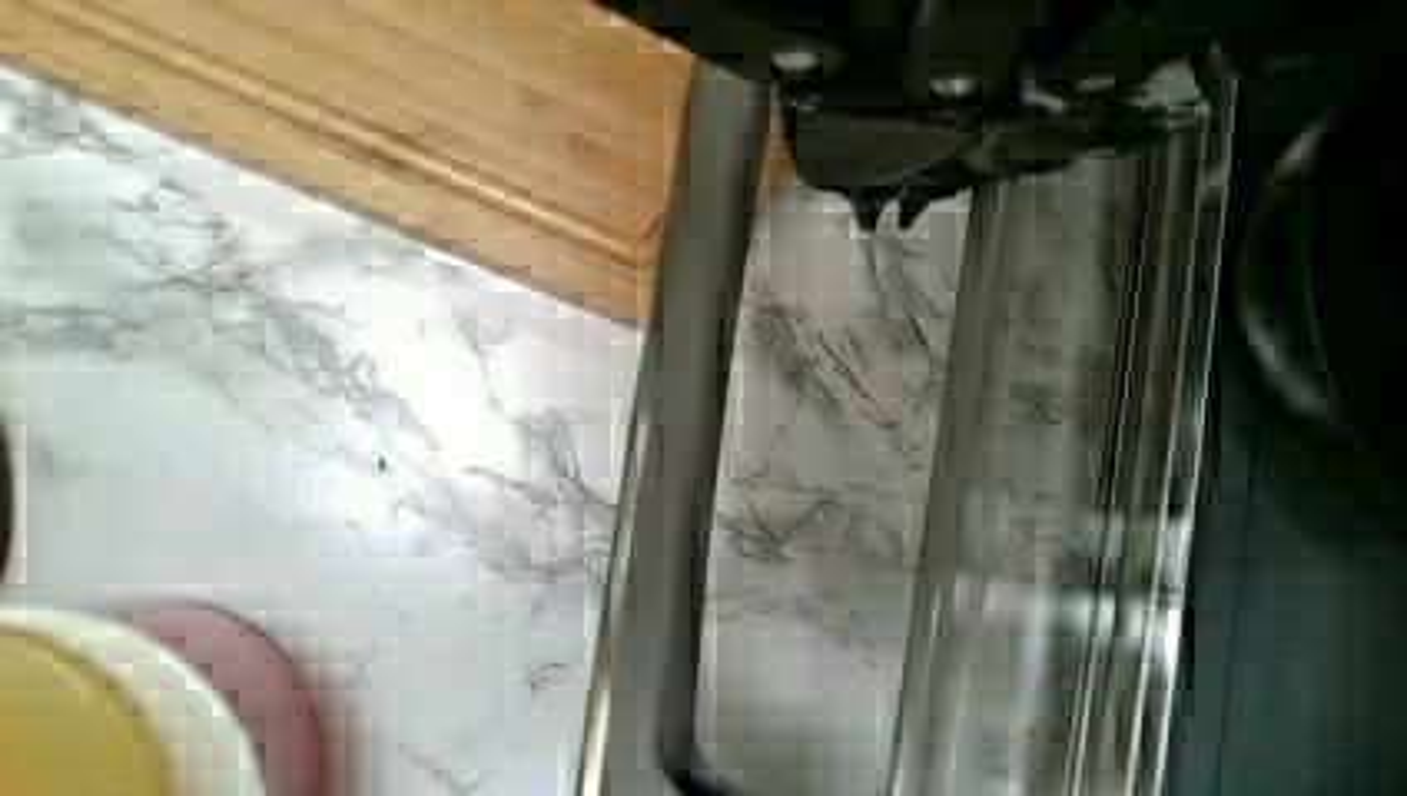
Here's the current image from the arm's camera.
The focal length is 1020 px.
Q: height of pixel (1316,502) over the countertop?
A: It's 4.3 cm up.
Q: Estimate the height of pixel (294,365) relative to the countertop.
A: It's 0.0 cm up.
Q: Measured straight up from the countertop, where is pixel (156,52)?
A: Its height is 1.9 cm.
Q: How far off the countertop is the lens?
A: It's 33.2 cm up.
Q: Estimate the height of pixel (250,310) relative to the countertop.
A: Its height is 0.0 cm.
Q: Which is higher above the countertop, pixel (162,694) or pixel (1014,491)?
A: It's pixel (162,694).
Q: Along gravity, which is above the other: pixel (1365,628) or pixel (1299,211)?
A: Pixel (1299,211) is higher.
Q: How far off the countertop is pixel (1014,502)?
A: It's 1.9 cm up.
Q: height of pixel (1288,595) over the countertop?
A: It's 4.0 cm up.
